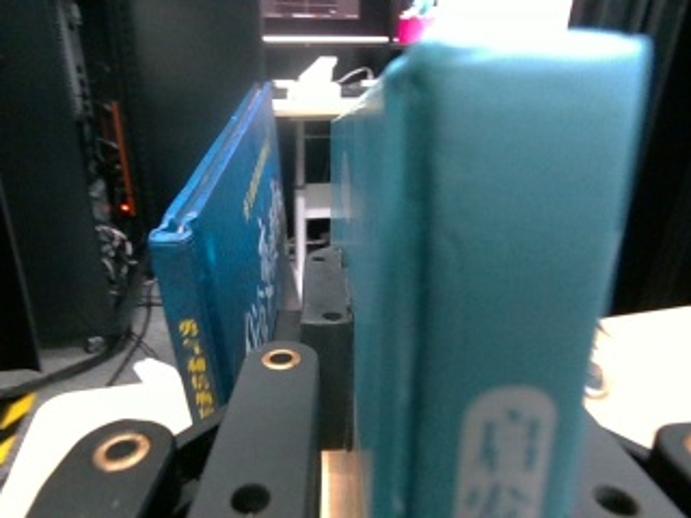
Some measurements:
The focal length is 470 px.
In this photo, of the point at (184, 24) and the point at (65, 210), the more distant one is the point at (184, 24).
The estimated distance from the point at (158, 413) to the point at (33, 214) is 3.6 ft.
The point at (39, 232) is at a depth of 4.1 ft.
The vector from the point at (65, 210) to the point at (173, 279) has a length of 4.6 ft.
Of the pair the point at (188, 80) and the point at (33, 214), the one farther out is the point at (188, 80).
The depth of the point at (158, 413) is 1.4 ft.
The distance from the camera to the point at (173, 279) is 0.3 ft.
